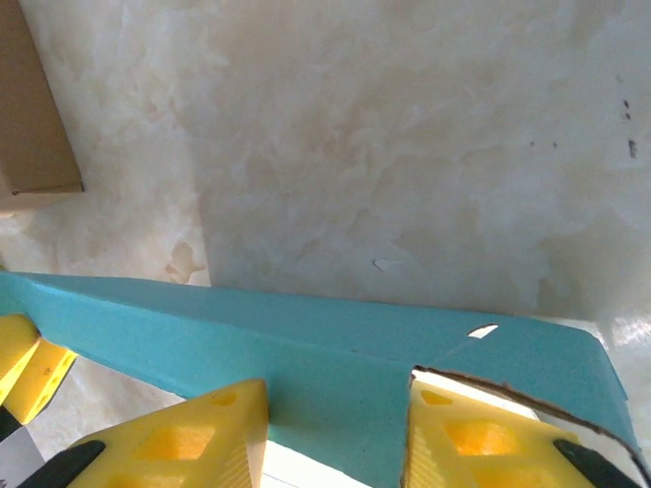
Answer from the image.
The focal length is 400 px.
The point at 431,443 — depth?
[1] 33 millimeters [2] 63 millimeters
2
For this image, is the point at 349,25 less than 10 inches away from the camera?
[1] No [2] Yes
2
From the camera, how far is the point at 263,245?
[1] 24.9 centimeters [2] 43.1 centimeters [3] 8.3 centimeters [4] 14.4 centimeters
1
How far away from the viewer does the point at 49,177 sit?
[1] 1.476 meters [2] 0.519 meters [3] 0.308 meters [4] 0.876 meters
3
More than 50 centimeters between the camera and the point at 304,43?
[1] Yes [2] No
2
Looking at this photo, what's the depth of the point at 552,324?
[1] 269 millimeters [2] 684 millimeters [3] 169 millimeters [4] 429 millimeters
3
